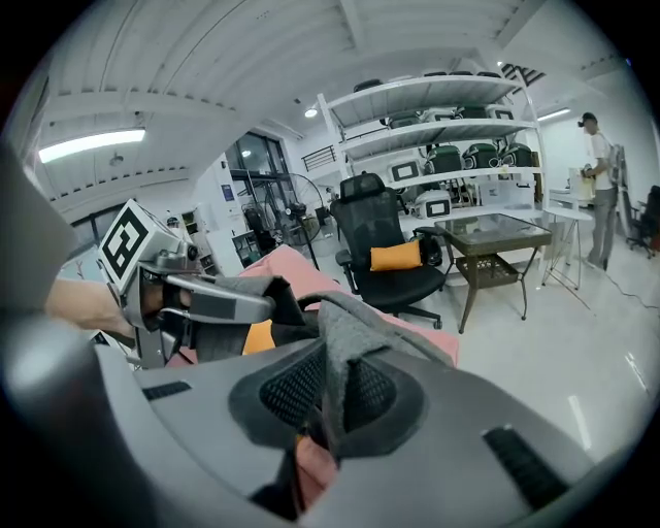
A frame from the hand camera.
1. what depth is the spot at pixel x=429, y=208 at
125.6 centimetres
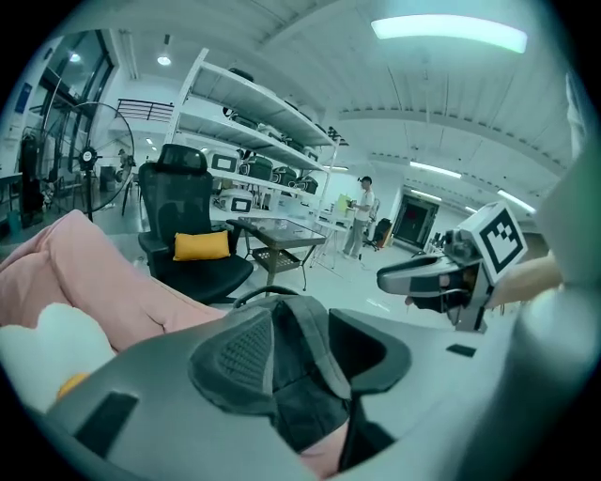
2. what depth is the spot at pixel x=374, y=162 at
382.4 centimetres
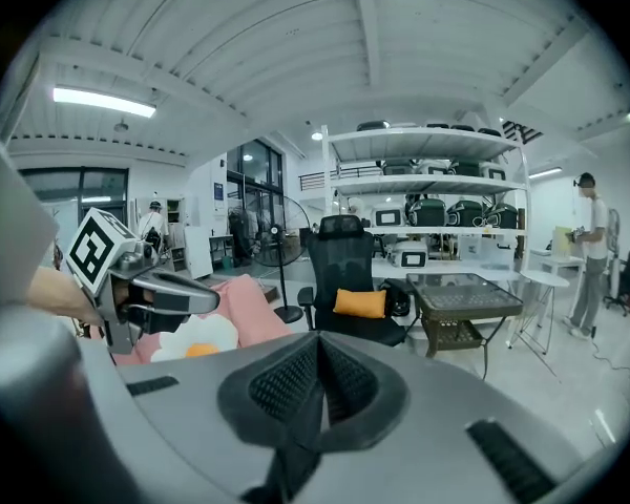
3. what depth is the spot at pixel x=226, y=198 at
402.3 centimetres
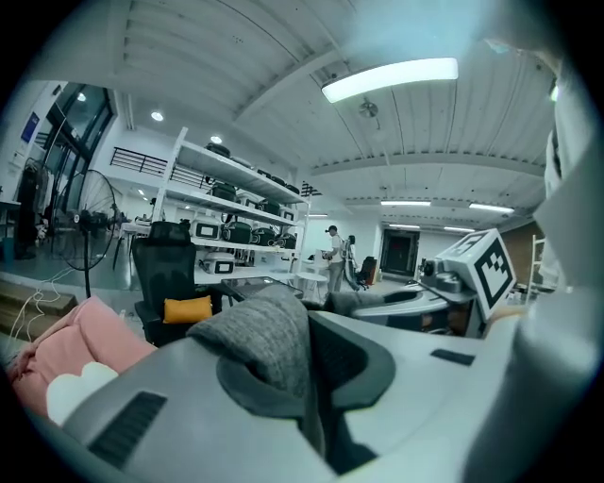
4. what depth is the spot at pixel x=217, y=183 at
144.6 centimetres
